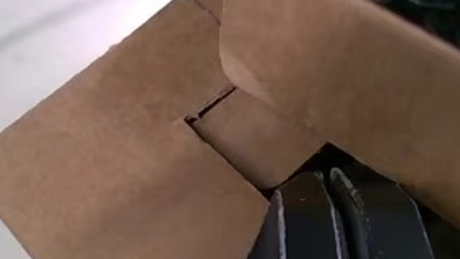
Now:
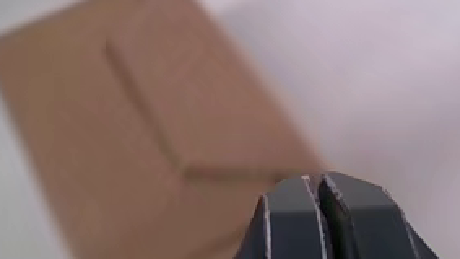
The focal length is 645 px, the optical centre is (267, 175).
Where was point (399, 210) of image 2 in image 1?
on the gripper
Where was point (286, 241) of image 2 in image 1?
on the gripper
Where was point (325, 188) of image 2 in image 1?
on the gripper
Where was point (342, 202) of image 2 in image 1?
on the gripper
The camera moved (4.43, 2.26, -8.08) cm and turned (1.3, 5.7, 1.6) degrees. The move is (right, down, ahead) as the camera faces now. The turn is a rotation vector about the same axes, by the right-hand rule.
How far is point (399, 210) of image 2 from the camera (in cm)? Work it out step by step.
Same point in image 1: it moves with the camera, so can't triangulate
Depth by eye ≈ 7.8 cm
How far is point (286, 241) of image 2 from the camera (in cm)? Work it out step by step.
Same point in image 1: it moves with the camera, so can't triangulate
Depth by eye ≈ 7.1 cm
